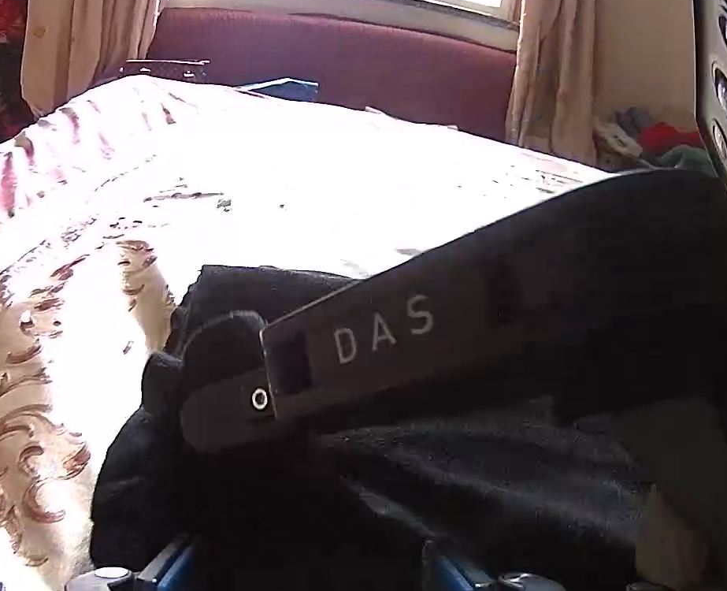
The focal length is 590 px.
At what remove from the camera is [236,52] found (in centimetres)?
201.5

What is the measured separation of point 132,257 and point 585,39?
2229mm

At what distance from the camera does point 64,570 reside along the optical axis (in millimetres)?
155

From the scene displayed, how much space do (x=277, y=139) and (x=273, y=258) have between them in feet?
1.537

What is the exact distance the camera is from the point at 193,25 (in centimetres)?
198.7

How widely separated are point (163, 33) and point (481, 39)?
1.215 metres

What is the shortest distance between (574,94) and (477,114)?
0.398m

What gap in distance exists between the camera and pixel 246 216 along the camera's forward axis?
46.6cm

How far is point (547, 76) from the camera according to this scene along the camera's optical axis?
2122mm

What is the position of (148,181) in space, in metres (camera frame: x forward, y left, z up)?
(0.543, 0.205, 0.117)

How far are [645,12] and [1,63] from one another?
2.525m

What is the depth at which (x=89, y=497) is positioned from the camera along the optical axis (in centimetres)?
18.4

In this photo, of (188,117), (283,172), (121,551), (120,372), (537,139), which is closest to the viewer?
(121,551)

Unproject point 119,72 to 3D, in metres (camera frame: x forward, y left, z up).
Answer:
(1.877, 0.836, 0.834)

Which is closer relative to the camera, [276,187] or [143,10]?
[276,187]

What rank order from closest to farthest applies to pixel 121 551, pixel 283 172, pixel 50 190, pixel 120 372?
1. pixel 121 551
2. pixel 120 372
3. pixel 50 190
4. pixel 283 172

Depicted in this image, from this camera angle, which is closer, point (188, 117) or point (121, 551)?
point (121, 551)

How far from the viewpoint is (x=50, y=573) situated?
152 mm

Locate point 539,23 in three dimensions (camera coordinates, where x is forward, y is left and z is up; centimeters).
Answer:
(204.6, -68.3, 107.6)

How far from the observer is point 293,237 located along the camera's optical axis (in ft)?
1.438

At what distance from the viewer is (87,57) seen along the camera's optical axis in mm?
1857

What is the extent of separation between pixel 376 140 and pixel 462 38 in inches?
60.13

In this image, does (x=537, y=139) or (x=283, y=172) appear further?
(x=537, y=139)
